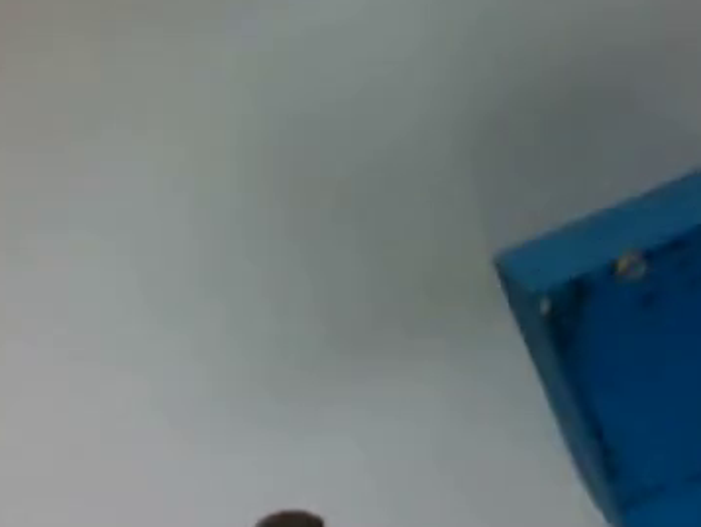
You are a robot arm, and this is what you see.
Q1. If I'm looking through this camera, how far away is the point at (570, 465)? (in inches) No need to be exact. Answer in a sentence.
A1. From the viewpoint of this photo, the point at (570, 465) is 9 in away.

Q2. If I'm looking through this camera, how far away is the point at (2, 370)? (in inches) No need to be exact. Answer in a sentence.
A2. From the viewpoint of this photo, the point at (2, 370) is 9 in away.

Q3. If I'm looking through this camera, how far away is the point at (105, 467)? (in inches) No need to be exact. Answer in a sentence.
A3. From the viewpoint of this photo, the point at (105, 467) is 9 in away.

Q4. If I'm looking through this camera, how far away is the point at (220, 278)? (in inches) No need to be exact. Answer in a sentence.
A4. From the viewpoint of this photo, the point at (220, 278) is 9 in away.

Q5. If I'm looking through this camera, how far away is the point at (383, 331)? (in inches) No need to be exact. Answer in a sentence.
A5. From the viewpoint of this photo, the point at (383, 331) is 9 in away.

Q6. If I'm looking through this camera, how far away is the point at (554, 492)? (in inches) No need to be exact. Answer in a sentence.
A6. From the viewpoint of this photo, the point at (554, 492) is 9 in away.

